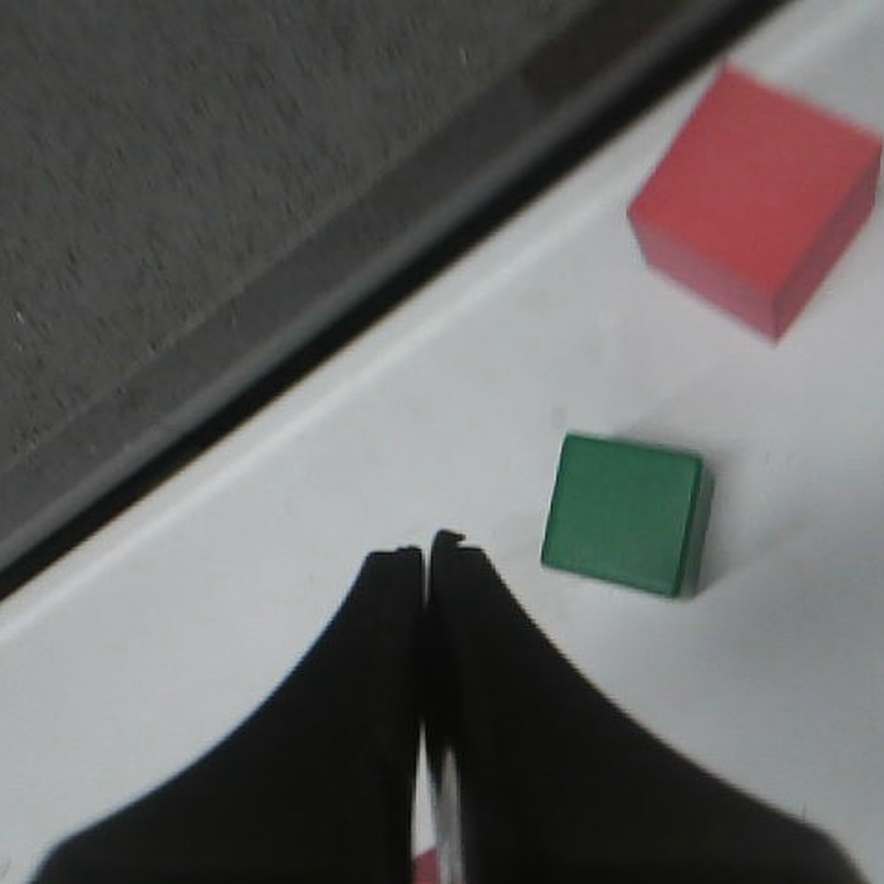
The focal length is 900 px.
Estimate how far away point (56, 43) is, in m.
0.404
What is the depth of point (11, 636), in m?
0.474
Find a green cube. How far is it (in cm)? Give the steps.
Position in the image: (628, 514)
Endpoints: (616, 583), (642, 445)
Apparent span = sqrt((642 - 616)**2 + (583 - 445)**2) = 140 px
True span ~ 4.8 cm
Distance from the camera = focal length * true span / apparent span = 900 * 4.8 / 140 = 30.9 cm
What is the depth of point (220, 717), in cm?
41.7
